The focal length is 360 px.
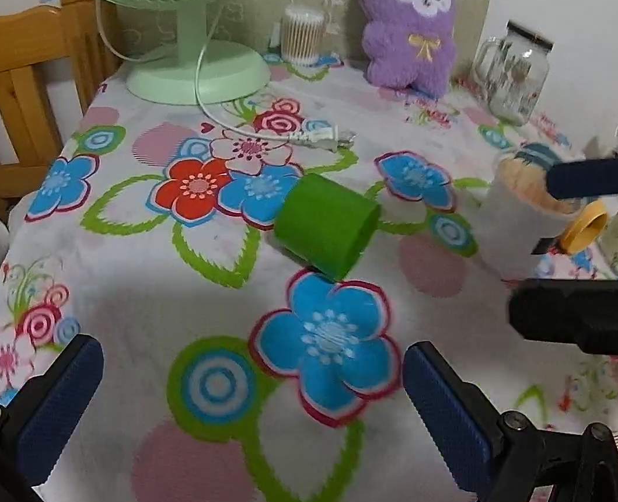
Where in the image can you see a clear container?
(522, 226)

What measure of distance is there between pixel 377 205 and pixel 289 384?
108mm

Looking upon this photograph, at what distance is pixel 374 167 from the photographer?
307mm

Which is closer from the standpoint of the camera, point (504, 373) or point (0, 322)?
point (0, 322)

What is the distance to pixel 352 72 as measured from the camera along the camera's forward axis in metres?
0.450

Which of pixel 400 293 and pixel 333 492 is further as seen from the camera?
pixel 400 293

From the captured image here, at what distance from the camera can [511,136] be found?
41.7cm

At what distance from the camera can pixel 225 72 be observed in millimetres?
352

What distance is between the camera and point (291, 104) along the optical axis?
1.179 ft

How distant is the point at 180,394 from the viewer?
0.161m

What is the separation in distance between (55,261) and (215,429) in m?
0.150

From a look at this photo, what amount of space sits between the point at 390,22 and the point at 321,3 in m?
0.113

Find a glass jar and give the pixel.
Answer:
(513, 74)

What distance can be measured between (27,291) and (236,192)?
0.165 meters

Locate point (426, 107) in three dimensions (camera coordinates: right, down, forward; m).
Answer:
(0.154, -0.178, 0.414)

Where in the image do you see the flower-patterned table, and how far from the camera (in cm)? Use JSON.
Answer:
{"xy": [189, 483], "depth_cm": 13.4}

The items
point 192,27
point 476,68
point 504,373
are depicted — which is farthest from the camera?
point 476,68

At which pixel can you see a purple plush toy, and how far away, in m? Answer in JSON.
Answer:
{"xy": [411, 16], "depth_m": 0.363}

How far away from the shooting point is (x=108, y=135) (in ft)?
0.932

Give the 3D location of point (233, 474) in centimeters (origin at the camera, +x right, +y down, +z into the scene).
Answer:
(-3.1, 10.5, 14.2)

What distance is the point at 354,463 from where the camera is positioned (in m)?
0.154
